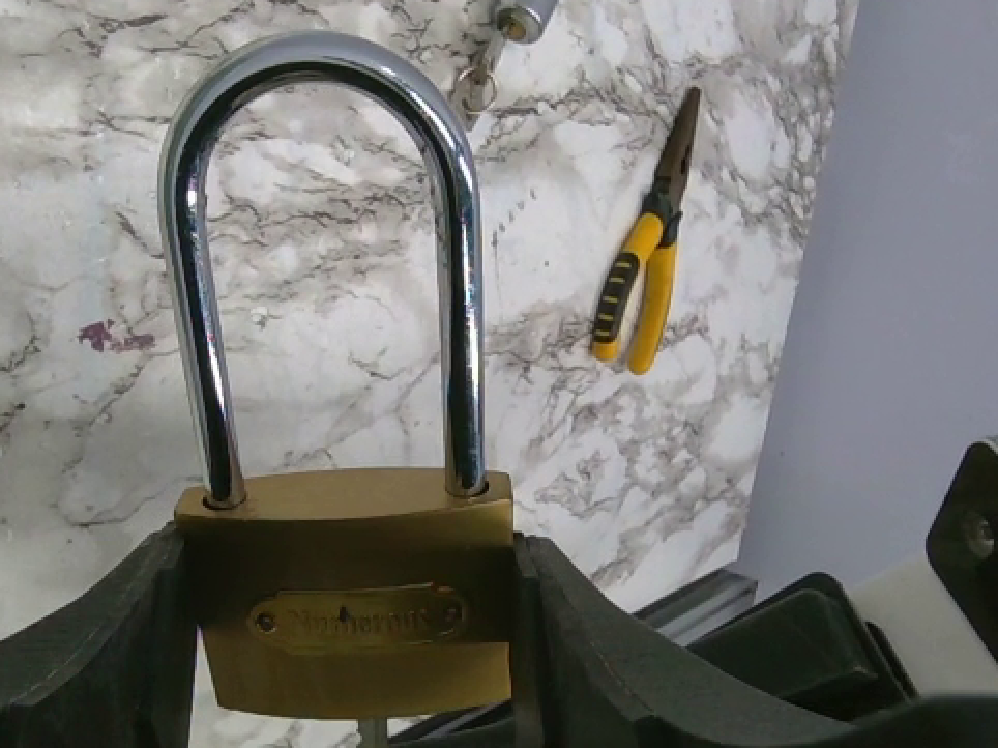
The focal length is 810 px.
object width the brass padlock = 2 inches
the brass padlock size along longest axis = 4 inches
far object the steel shackle vs the brass padlock = the brass padlock
